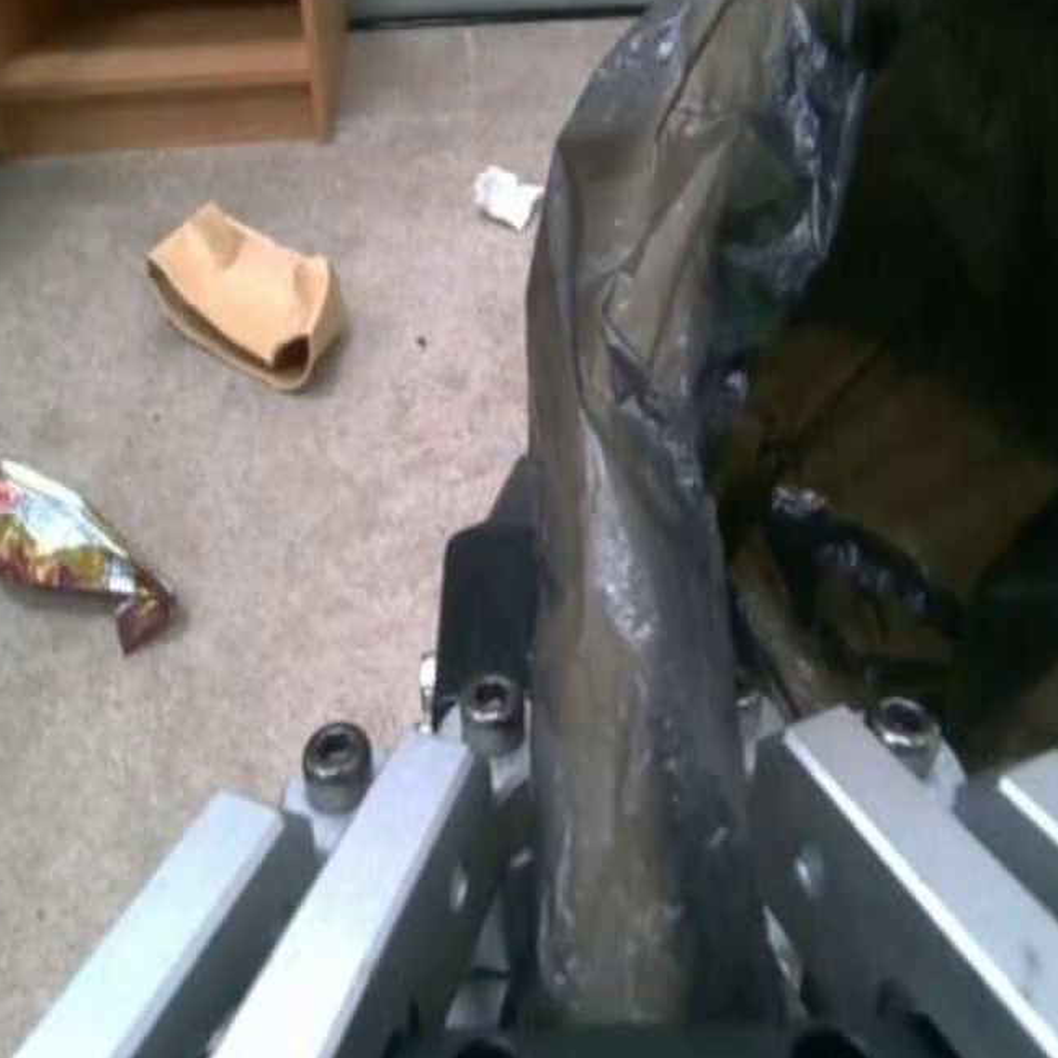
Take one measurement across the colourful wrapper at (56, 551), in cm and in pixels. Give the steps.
True span ~ 6.2 cm
Edge pixels: (36, 586), (85, 504)
Span in pixels = sqrt((85 - 36)**2 + (586 - 504)**2) = 96 px
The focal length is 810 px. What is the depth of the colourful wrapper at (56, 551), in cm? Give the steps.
Depth = focal length * true span / span in pixels = 810 * 6.2 / 96 = 52.3 cm
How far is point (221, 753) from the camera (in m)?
0.472
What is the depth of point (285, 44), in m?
0.978
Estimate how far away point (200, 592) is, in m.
0.547
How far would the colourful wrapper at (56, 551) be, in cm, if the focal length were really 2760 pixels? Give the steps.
Depth = focal length * true span / span in pixels = 2760 * 6.2 / 96 = 178.2 cm
